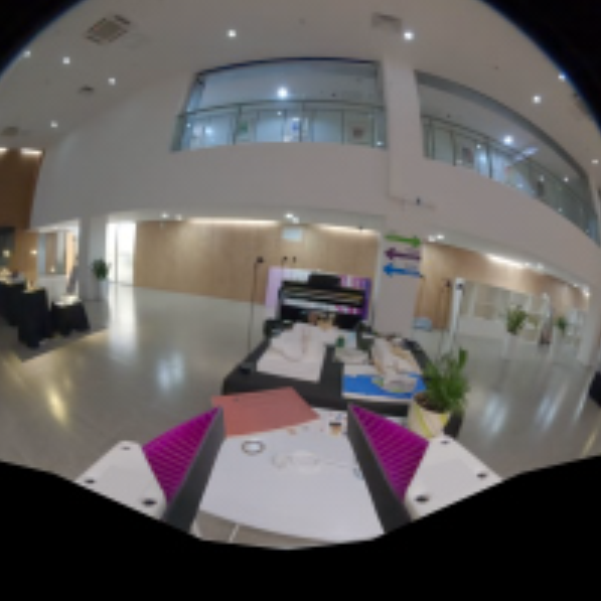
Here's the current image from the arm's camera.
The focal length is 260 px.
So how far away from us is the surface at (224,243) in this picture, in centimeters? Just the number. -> 646.5
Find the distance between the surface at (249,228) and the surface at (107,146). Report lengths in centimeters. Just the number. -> 424.7
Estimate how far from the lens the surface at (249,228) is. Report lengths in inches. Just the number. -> 248.3
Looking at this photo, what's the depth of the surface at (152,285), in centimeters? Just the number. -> 695.8
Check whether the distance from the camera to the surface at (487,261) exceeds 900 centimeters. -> no
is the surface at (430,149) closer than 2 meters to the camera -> no
